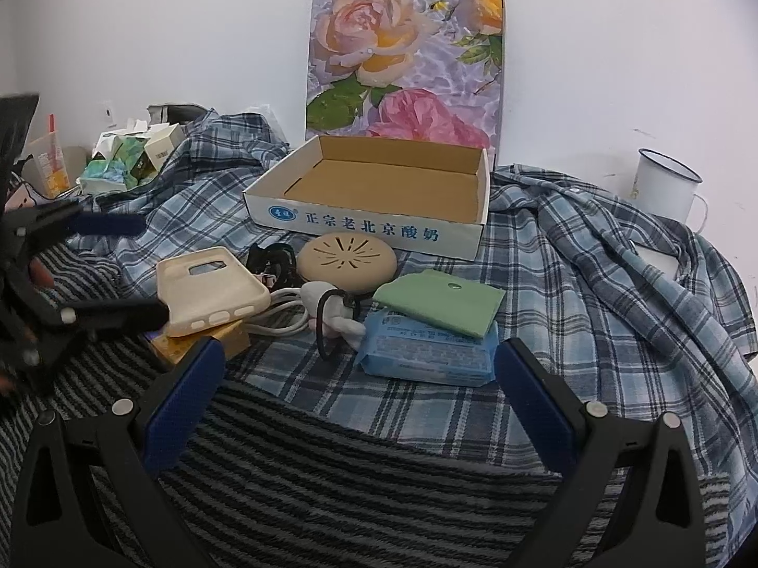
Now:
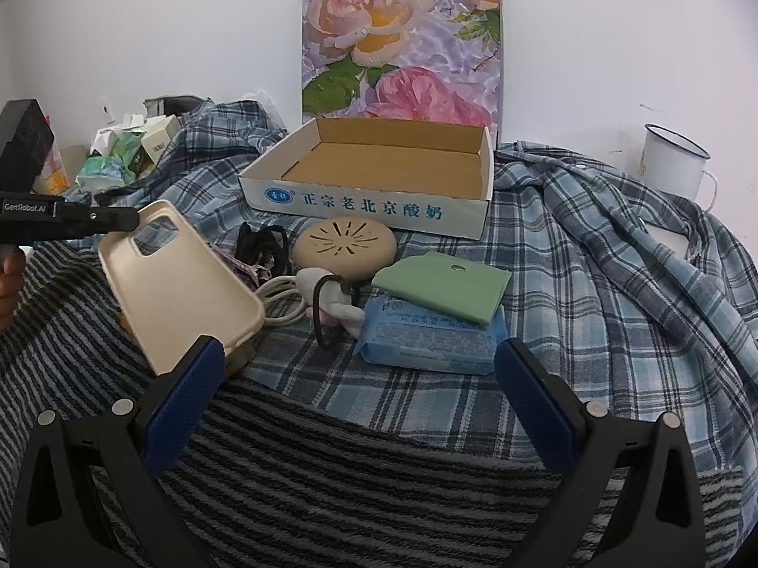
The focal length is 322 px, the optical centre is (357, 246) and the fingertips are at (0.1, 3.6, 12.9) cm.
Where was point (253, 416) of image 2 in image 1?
[257, 422]
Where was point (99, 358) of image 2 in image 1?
[102, 362]
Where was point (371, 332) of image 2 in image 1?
[371, 344]
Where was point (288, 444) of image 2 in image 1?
[291, 449]
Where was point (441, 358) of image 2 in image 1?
[438, 370]
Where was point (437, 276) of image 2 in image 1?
[434, 292]
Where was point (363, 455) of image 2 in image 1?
[365, 460]
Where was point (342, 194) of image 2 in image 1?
[343, 215]
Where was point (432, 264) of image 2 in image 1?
[430, 282]
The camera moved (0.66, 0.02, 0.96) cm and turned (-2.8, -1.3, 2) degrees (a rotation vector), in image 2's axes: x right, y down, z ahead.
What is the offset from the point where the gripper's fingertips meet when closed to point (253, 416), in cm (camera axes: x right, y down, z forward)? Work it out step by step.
Same point in image 1: (257, 422)
Lens distortion: large, but it mostly cancels out here
Corrected for the turn = (257, 422) rotated by (2.8, 1.3, -2) degrees = (273, 404)
Disparity in x = 273 - 253 = 20 px
Pixels from centre = 273 - 357 = -84 px
Depth = (focal length · move right - pixels from centre · move ahead) / disparity = (322 · 0.66 - (-84) · 0.96) / 20 = (212.52 - (-80.64)) / 20 = 293.16 / 20 = 14.7 cm
Right of the camera ≈ -5.5 cm
Down from the camera ≈ 9.0 cm
From the fingertips = (right, down, depth) - fingertips = (-5.5, 9.0, 14.7) - (0.1, 3.6, 12.9) = (-5.6, 5.4, 1.8) cm
Is that point where the fingertips would close? no
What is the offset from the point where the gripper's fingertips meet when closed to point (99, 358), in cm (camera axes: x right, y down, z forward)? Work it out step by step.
Same point in image 1: (102, 362)
Lens distortion: too large to triangulate
Estimated depth ≈ 15.4 cm
Right of the camera ≈ -17.3 cm
Down from the camera ≈ 7.5 cm
From the fingertips = (right, down, depth) - fingertips = (-17.3, 7.5, 15.4) - (0.1, 3.6, 12.9) = (-17.4, 3.9, 2.5) cm
Is that point where the fingertips would close? no
